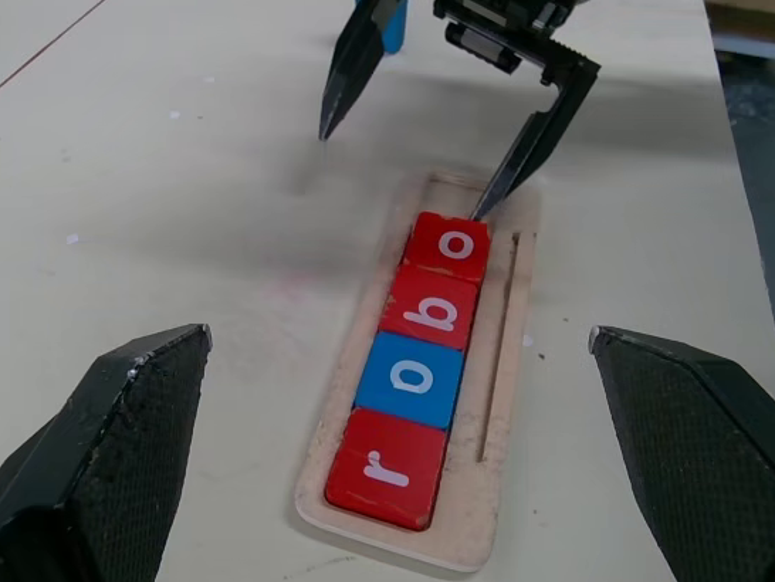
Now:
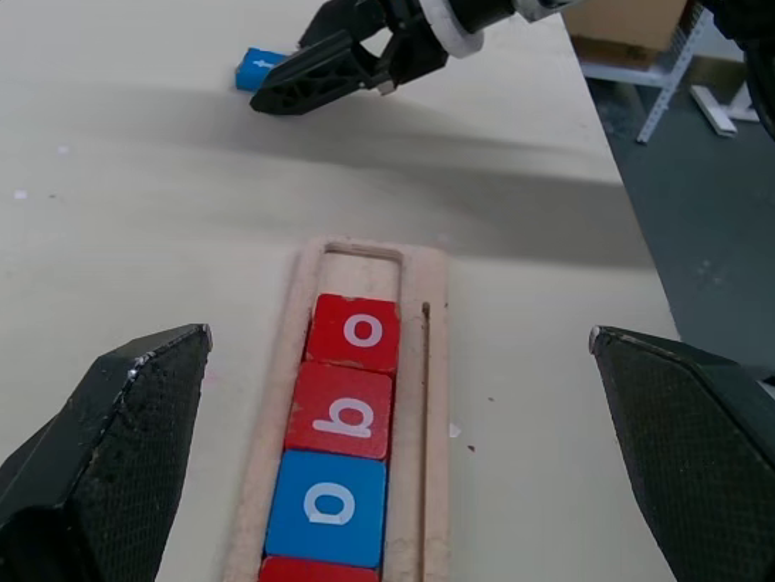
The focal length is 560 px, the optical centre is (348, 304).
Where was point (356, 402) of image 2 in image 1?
[443, 302]
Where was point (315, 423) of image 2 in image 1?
[406, 314]
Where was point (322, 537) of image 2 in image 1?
[403, 400]
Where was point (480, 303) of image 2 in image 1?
[568, 237]
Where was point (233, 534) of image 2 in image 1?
[329, 389]
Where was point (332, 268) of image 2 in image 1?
[434, 192]
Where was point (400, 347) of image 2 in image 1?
[488, 263]
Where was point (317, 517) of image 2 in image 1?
[400, 385]
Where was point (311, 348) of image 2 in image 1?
[408, 255]
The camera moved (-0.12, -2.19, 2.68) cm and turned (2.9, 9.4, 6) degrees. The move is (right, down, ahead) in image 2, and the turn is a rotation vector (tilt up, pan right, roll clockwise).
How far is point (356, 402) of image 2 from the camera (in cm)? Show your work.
In image 1: (443, 302)
Lens distortion: small
Without the rotation = (443, 302) rotated by (-2.9, -9.4, -6) degrees = (351, 325)
Shift in y = 325 - 402 = -77 px
Pixels from centre = 325 - 304 = 21 px
Depth = (focal length · move down - pixels from centre · move ahead) / shift = (560 · (-2.19) - 21 · 2.68) / (-77) = (-1226.4 - 56.28) / (-77) = -1282.68 / (-77) = 16.7 cm
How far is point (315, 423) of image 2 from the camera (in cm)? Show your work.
In image 1: (406, 314)
Lens distortion: small
Without the rotation = (406, 314) rotated by (-2.9, -9.4, -6) degrees = (316, 341)
Shift in y = 341 - 423 = -82 px
Pixels from centre = 341 - 304 = 37 px
Depth = (focal length · move down - pixels from centre · move ahead) / shift = (560 · (-2.19) - 37 · 2.68) / (-82) = (-1226.4 - 99.16) / (-82) = -1325.56 / (-82) = 16.2 cm
